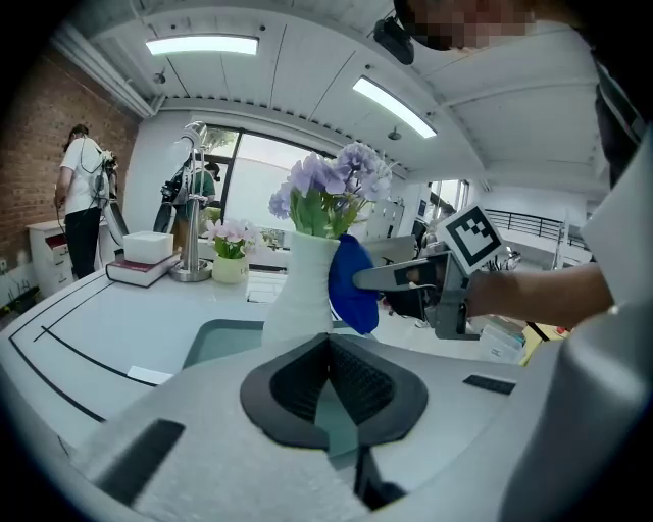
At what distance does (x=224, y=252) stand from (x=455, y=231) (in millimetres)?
522

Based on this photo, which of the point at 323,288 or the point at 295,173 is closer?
the point at 295,173

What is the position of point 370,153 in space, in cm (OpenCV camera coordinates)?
(4.2, -10.0, 12.6)

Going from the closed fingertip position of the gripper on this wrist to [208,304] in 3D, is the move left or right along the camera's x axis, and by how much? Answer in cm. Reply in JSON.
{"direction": "left", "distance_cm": 28.7}

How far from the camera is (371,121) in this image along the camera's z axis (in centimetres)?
196.6

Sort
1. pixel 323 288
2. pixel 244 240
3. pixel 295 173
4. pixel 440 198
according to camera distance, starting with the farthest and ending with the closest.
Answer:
pixel 440 198, pixel 244 240, pixel 323 288, pixel 295 173

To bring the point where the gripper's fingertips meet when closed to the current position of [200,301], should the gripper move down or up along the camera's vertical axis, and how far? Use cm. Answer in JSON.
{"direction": "down", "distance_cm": 4.8}

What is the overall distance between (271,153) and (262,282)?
308.2cm

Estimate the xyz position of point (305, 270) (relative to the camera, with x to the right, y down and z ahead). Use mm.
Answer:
(-23, 13, 172)

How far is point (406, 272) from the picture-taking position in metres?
0.169

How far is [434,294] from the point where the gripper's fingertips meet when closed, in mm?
137

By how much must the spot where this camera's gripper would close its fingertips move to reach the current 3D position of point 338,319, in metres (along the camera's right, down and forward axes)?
(0.023, 0.105, 0.279)

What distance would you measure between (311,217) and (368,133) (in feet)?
10.566

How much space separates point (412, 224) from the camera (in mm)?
3820

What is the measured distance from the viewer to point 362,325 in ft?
0.679

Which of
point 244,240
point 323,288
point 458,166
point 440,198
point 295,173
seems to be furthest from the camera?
point 440,198

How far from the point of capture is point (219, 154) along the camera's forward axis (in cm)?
217.4

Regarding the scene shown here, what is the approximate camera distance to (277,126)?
7.200 feet

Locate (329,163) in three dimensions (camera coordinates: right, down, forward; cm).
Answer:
(0.3, -9.4, 13.7)

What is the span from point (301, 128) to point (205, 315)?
318.2 cm

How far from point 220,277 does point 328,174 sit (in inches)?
17.59

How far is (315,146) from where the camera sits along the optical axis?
8.760 ft

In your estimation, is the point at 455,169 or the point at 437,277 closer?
the point at 437,277

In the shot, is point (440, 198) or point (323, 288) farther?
point (440, 198)

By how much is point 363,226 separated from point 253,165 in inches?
95.62

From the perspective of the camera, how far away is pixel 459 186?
4.767 metres

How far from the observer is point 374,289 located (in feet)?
0.625
